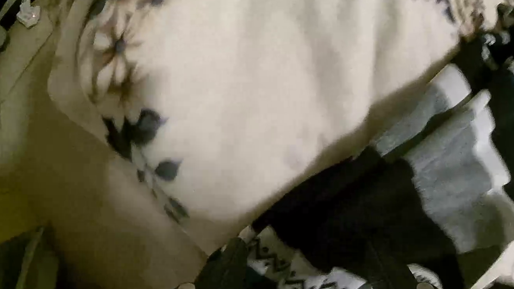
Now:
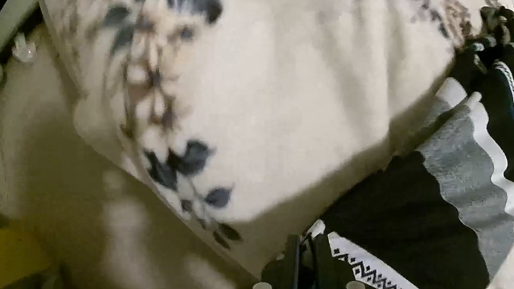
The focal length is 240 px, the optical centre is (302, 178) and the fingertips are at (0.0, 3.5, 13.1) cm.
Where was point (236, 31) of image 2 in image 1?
out of view
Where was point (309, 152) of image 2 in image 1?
[271, 131]
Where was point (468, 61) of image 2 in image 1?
[475, 51]
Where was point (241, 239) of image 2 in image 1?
[188, 215]
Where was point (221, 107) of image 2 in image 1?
[181, 77]
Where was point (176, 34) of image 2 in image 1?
[147, 1]
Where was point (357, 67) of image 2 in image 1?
[338, 40]
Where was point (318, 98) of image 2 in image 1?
[288, 72]
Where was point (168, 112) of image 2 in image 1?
[127, 79]
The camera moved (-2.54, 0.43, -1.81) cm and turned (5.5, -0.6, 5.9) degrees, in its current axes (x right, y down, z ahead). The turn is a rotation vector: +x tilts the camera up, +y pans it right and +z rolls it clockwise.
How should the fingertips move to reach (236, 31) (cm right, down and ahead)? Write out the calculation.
Same point in image 1: out of view, so can't triangulate
Depth ~ 14.8 cm
Right of the camera ~ -4.8 cm
Down from the camera ~ -10.8 cm
From the fingertips = (right, down, depth) - fingertips = (-4.8, -10.8, 14.8) - (0.0, 3.5, 13.1) = (-4.8, -14.3, 1.7) cm
Would the fingertips close on that exact spot? no
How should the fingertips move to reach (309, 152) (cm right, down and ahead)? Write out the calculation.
Same point in image 1: (271, 131)
Lens distortion: small
With the camera's turn undone = (271, 131) rotated by (-5.5, 0.6, -5.9) degrees = (271, 158)
Parallax in x = 271 - 309 = -38 px
Pixels from centre = 271 - 302 = -31 px
Depth = (focal length * move right - pixels from centre * move ahead) / parallax = (240 * (-2.54) - (-31) * (-1.81)) / (-38) = (-609.6 - 56.11) / (-38) = -665.71 / (-38) = 17.5 cm
Right of the camera = (x - centre x) * depth / focal length = (309 - 302) * 17.5 / 240 = 0.5 cm
Down from the camera = (y - centre y) * depth / focal length = (152 - 178) * 17.5 / 240 = -1.9 cm
From the fingertips = (right, down, depth) - fingertips = (0.5, -1.9, 17.5) - (0.0, 3.5, 13.1) = (0.5, -5.4, 4.4) cm
Would the fingertips close on that exact spot? no
